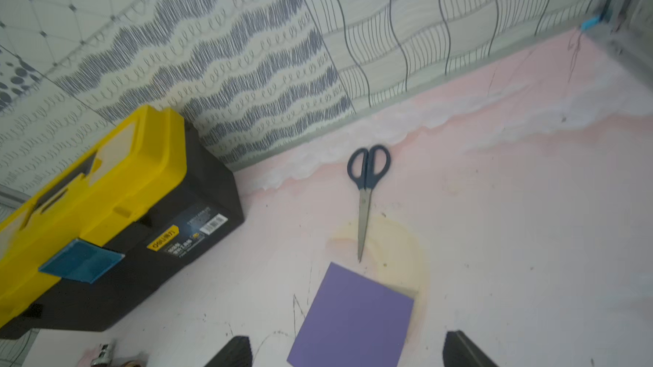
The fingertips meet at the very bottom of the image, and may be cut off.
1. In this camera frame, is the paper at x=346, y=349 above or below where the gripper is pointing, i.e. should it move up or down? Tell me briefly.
Down.
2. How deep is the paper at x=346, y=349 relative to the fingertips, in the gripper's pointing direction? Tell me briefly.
Around 115 mm to go.
